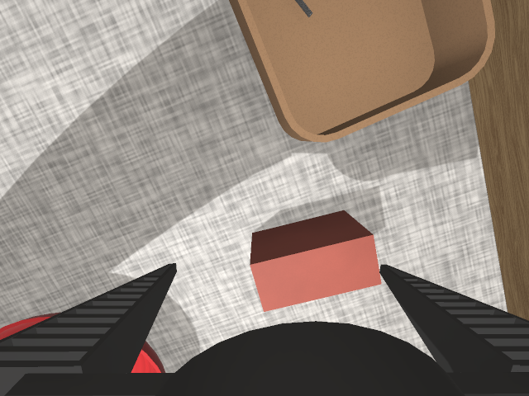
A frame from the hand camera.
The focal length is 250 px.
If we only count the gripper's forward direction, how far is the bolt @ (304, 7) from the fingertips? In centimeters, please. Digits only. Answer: 9
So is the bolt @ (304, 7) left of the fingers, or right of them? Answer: right
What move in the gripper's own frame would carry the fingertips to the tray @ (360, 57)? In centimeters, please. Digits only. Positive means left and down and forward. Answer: (-7, -12, +10)
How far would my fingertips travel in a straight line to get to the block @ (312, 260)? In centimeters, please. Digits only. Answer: 5
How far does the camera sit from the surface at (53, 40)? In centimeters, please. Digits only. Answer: 18
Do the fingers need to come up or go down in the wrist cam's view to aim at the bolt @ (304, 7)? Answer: up
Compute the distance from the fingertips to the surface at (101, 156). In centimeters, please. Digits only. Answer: 17
